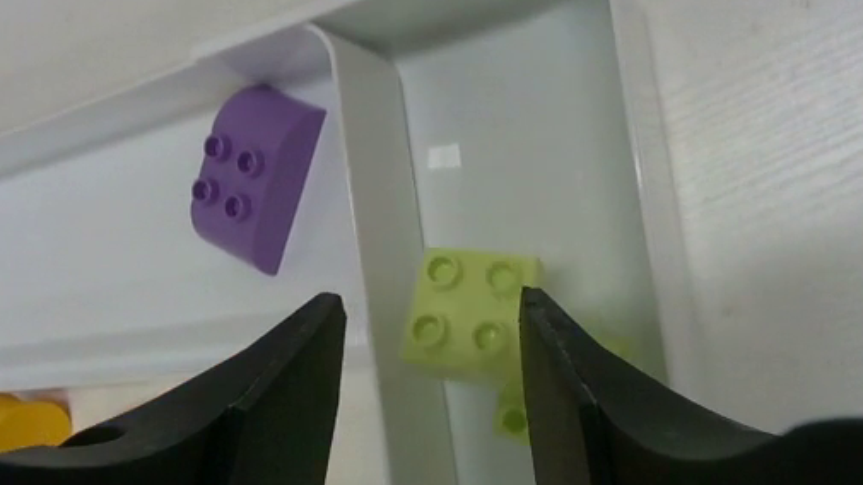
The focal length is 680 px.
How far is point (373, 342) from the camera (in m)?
0.189
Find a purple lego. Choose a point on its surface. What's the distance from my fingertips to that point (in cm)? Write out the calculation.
Where the fingertips would meet: at (430, 305), depth ≈ 14.9 cm
Purple lego: at (258, 146), depth ≈ 22.7 cm
Ahead = object depth - fingertip depth = 22.7 - 14.9 = 7.8 cm
Right of the fingertips ≈ -6.0 cm
Down from the fingertips ≈ -4.4 cm
Distance = sqrt(ahead^2 + right^2 + down^2) = sqrt(7.8^2 + (-6.0)^2 + (-4.4)^2) = 10.8 cm
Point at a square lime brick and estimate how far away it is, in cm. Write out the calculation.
Position in the image: (463, 316)
Edge pixels: (457, 377), (485, 252)
Size in the image = sqrt((485 - 457)^2 + (377 - 252)^2) = 128 px
Real size ≈ 3.5 cm
Depth = focal length * real size / size in the image = 680 * 3.5 / 128 = 18.6 cm
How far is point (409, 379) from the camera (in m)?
0.200
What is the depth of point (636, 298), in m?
0.192
